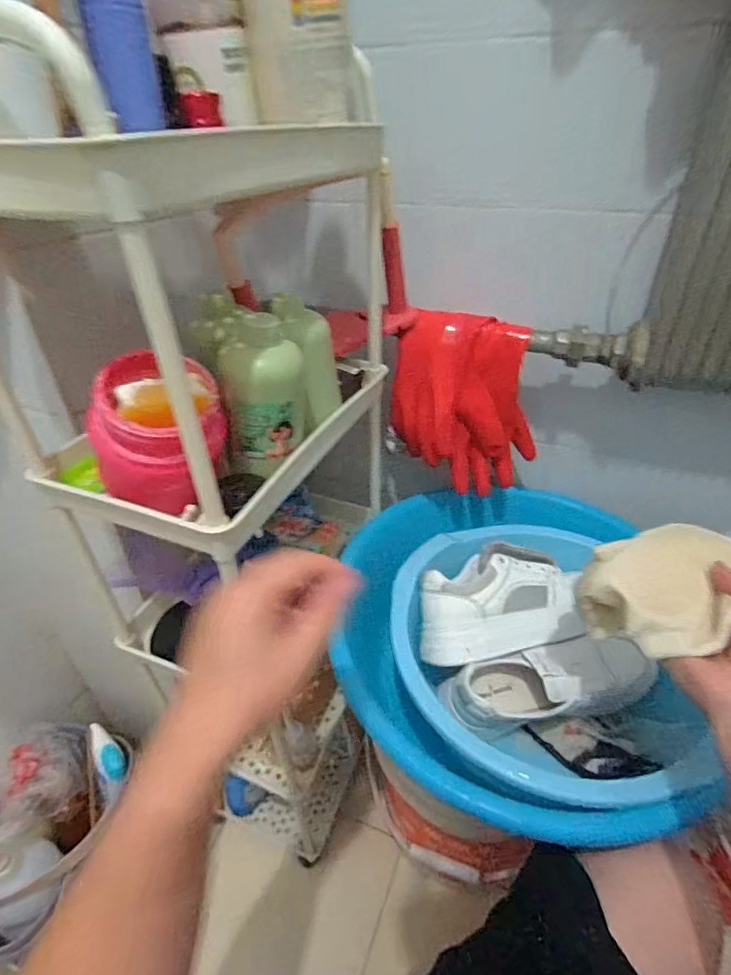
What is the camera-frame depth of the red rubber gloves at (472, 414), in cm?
64.1
